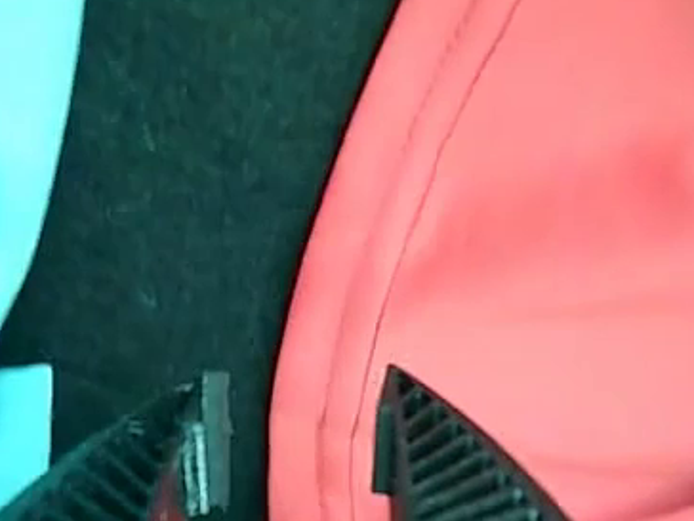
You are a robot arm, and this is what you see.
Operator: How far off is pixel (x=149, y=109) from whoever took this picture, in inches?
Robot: The z-distance from the camera to pixel (x=149, y=109) is 6 inches.
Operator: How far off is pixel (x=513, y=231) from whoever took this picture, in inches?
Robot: The z-distance from the camera to pixel (x=513, y=231) is 7 inches.
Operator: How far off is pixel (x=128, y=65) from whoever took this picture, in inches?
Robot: The z-distance from the camera to pixel (x=128, y=65) is 6 inches.
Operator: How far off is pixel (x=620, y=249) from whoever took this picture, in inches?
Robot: The z-distance from the camera to pixel (x=620, y=249) is 7 inches.
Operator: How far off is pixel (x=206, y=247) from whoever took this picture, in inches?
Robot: The z-distance from the camera to pixel (x=206, y=247) is 7 inches.
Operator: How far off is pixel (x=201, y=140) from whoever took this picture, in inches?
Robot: The z-distance from the camera to pixel (x=201, y=140) is 6 inches.
